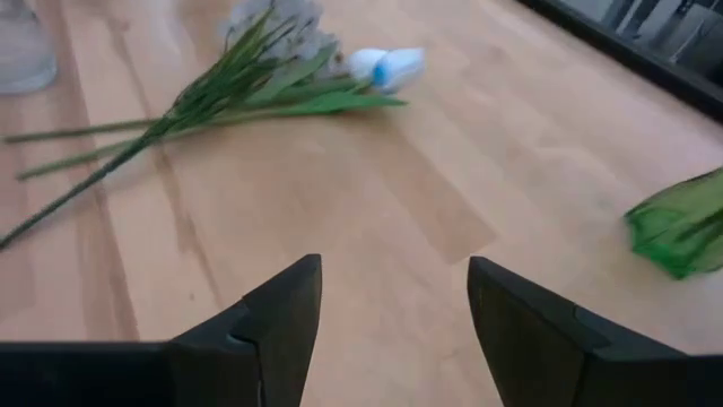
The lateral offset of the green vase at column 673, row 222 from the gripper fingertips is 0.200 metres right.
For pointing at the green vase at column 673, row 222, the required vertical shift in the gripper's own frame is down.
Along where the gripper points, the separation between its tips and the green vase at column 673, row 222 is 0.131 metres.
